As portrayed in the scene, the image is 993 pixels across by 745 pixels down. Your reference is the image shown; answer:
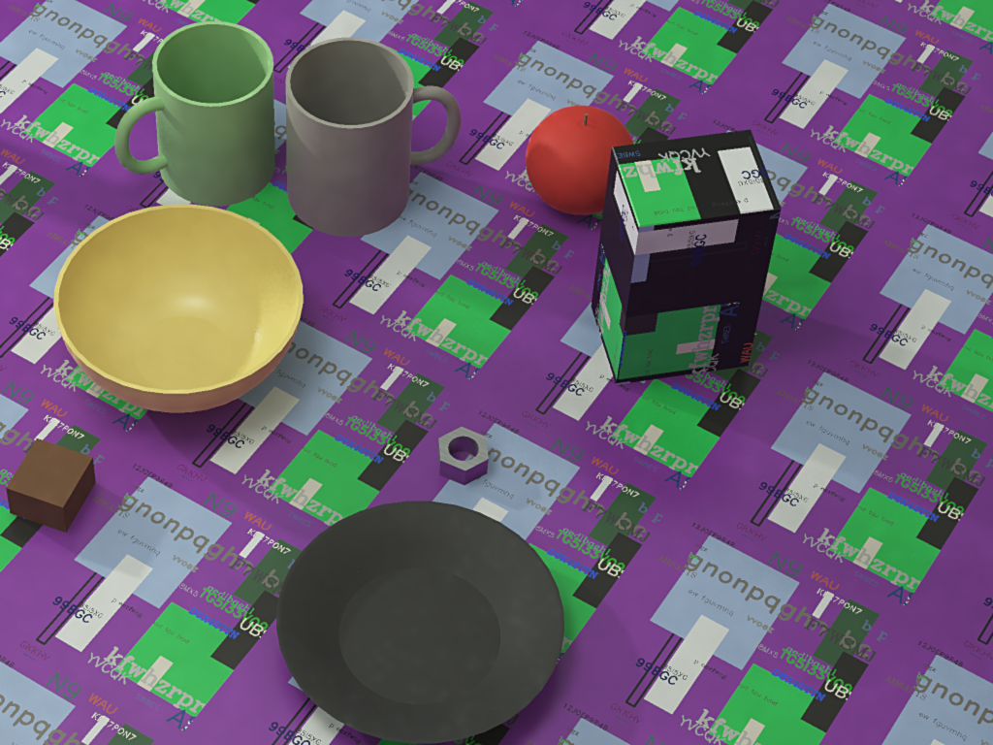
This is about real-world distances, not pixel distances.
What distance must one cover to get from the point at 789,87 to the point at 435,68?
27.2 cm

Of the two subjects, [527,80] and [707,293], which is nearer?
[707,293]

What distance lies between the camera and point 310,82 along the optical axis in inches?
72.95

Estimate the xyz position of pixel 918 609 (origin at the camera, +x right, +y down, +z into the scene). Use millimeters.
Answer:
(276, 155, 1695)

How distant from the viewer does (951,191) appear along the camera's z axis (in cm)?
193.0

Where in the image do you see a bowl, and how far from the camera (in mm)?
(178,307), 1813 mm

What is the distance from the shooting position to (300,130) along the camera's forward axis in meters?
1.805

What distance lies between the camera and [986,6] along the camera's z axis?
2.058 meters

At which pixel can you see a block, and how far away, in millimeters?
[50, 485], 1684 millimeters

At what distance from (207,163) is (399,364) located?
204 millimetres

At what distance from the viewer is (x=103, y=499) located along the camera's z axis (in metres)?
1.714

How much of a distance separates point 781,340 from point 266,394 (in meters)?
0.365

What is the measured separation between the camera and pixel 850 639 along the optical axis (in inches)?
66.03

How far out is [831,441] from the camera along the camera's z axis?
1.777 meters

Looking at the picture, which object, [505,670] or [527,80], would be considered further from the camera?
[527,80]

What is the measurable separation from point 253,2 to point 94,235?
0.323 metres

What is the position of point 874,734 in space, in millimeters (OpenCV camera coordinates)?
(238, 228, 1634)

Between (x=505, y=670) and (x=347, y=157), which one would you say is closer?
(x=505, y=670)

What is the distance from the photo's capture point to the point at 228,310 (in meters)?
1.810
